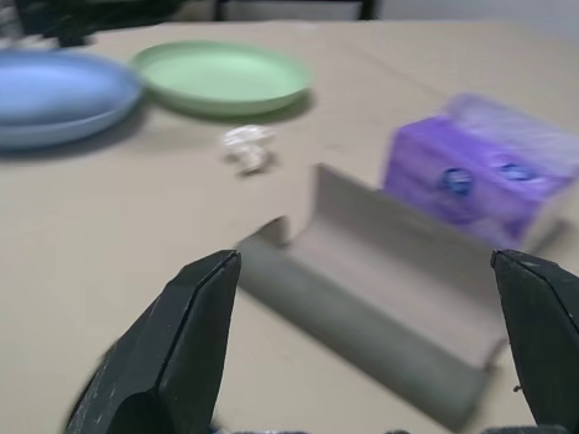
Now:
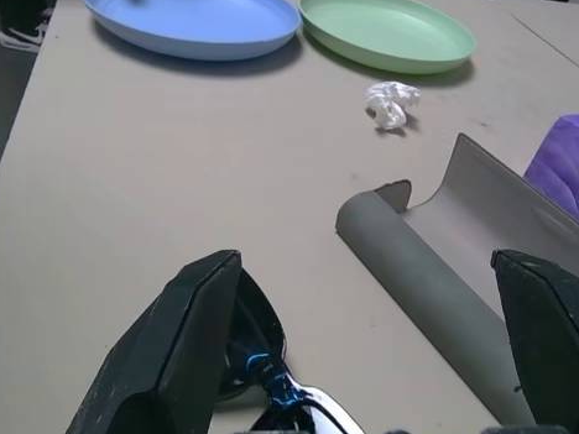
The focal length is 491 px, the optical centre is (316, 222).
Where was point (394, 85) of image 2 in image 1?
[249, 129]
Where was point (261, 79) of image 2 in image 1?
[113, 150]
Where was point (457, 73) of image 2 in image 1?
[299, 104]
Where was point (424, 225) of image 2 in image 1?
[309, 254]
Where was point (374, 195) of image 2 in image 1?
[256, 237]
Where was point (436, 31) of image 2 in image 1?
[271, 69]
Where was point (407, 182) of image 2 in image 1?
[285, 217]
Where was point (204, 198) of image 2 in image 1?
[85, 286]
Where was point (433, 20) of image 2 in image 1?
[266, 59]
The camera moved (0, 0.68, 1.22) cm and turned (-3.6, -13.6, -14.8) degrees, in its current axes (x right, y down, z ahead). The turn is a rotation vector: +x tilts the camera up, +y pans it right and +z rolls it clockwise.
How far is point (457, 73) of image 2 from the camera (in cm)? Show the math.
Same point in image 1: (299, 104)
Lens distortion: small
Without the rotation = (299, 104) rotated by (3.6, 13.6, 14.8) degrees = (453, 82)
Shift in y = 82 − 73 = 9 px, too small to triangulate
Depth ≈ 50.1 cm
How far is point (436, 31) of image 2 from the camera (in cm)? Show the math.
Same point in image 1: (271, 69)
Lens distortion: small
Without the rotation = (271, 69) rotated by (3.6, 13.6, 14.8) degrees = (434, 40)
Shift in y = 40 − 31 = 9 px, too small to triangulate
Depth ≈ 55.4 cm
